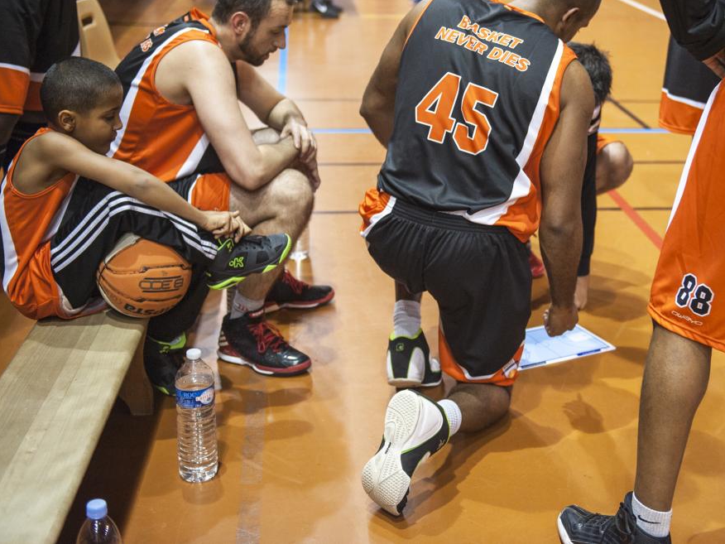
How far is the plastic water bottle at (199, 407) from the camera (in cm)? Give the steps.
Edge pixels: (193, 347), (199, 483)
Actual size: about 35.9 cm
Apparent size = sqrt((199 - 193)^2 + (483 - 347)^2) = 136 px
Focal length: about 910 px
Distance from the camera = focal length * actual size / apparent size = 910 * 35.9 / 136 = 240.2 cm
